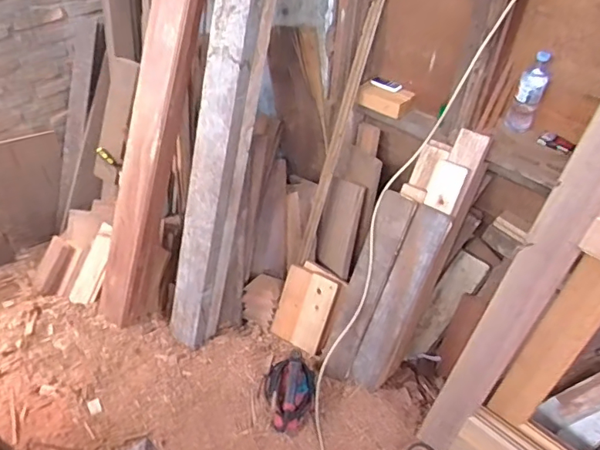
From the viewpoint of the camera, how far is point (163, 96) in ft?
4.687

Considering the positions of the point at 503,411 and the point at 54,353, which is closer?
the point at 503,411

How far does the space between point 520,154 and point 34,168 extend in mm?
1895

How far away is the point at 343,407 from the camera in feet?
5.112

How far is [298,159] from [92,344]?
105.2cm

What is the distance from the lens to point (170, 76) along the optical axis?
4.604 ft

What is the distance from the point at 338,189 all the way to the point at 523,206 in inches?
24.40

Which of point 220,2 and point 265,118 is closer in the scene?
point 220,2

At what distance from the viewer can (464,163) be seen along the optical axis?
4.734ft

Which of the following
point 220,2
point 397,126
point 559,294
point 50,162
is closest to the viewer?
point 559,294

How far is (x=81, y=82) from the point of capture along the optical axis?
199.0cm

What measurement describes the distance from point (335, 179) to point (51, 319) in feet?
3.886

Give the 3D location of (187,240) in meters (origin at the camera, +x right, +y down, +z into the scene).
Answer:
(-0.376, 0.050, 1.605)

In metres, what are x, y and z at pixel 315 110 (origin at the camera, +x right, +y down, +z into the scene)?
(0.058, -0.423, 1.768)

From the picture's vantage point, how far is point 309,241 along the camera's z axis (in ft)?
5.931

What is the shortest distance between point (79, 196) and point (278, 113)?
3.111ft

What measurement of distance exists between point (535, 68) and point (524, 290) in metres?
0.633

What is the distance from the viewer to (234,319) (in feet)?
6.016

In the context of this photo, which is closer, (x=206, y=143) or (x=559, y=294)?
(x=559, y=294)

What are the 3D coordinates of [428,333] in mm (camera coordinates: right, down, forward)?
(452, 381, 1685)

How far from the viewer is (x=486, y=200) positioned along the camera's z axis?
1.614 meters

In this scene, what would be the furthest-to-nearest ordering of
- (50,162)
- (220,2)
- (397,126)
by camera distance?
(50,162)
(397,126)
(220,2)

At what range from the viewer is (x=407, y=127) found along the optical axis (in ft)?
5.212
